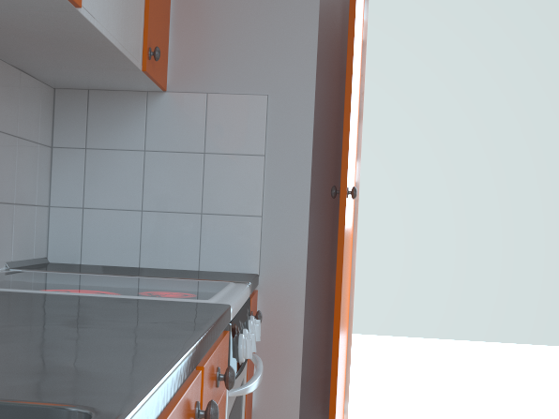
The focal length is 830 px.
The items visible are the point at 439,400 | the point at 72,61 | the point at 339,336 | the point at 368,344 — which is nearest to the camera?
the point at 72,61

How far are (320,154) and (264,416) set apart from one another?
1285 mm

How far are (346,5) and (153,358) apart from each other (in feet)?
9.14

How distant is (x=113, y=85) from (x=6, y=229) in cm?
57

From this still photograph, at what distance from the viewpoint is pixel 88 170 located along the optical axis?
2566mm

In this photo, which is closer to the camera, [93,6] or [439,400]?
[93,6]

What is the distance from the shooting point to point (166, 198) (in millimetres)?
2558

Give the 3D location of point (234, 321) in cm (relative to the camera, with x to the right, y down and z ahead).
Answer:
(-9, 22, 165)

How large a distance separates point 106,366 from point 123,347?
0.13 meters

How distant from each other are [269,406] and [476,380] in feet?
33.4

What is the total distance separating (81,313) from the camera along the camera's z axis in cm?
129

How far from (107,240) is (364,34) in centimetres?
149

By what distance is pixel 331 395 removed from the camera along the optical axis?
2523 millimetres

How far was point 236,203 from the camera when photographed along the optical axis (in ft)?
8.37

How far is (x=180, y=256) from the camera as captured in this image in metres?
2.55

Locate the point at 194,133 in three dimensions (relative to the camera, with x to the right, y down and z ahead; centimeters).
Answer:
(-26, -23, 256)

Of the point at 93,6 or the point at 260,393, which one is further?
the point at 260,393

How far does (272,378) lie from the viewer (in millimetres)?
2544

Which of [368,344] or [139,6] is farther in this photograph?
[368,344]

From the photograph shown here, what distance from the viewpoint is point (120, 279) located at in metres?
2.03

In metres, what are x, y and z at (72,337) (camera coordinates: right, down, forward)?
(-0.26, 0.16, 1.03)

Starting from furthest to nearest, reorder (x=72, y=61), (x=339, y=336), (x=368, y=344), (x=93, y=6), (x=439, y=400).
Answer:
(x=368, y=344) > (x=439, y=400) > (x=339, y=336) > (x=72, y=61) > (x=93, y=6)

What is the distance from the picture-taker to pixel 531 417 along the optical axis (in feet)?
32.3
